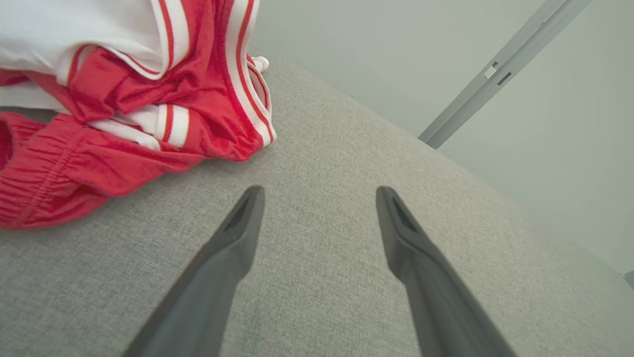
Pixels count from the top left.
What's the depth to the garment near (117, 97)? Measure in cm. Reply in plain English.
Relative to the camera, the garment near (117, 97) sits at a depth of 14.9 centimetres.
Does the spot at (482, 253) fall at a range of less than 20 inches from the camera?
Yes.
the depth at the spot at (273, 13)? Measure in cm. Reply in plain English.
The estimated depth of the spot at (273, 13) from the camera is 63.6 centimetres.
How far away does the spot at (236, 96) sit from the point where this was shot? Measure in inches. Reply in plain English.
The depth of the spot at (236, 96) is 8.3 inches.
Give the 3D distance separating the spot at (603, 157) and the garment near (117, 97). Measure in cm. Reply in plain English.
A straight line from the spot at (603, 157) to the garment near (117, 97) would be 104.4 centimetres long.
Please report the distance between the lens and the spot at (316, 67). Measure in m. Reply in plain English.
The estimated depth of the spot at (316, 67) from the camera is 0.701 metres.
